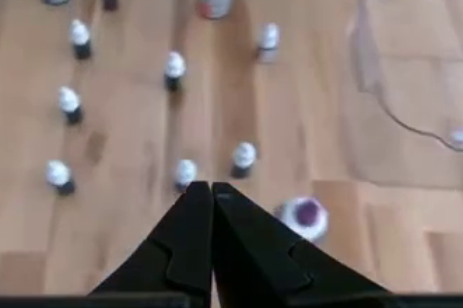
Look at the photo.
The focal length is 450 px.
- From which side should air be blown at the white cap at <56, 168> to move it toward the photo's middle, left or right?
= left
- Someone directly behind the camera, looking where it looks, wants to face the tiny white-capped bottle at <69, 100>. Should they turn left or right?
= left
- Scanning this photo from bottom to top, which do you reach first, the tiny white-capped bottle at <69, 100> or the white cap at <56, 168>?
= the white cap
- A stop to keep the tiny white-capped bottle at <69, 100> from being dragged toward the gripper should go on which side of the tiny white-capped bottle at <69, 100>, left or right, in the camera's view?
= right
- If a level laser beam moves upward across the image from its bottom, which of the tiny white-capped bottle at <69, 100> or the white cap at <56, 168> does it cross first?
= the white cap
